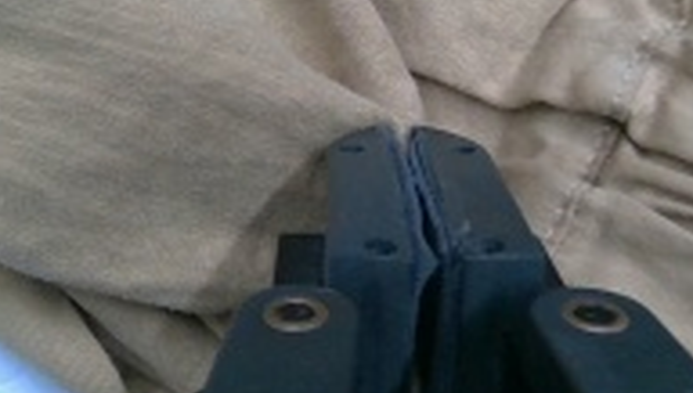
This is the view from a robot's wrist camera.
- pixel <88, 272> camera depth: 9.6 cm
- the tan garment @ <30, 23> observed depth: 9.8 cm
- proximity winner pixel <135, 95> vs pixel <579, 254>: pixel <135, 95>
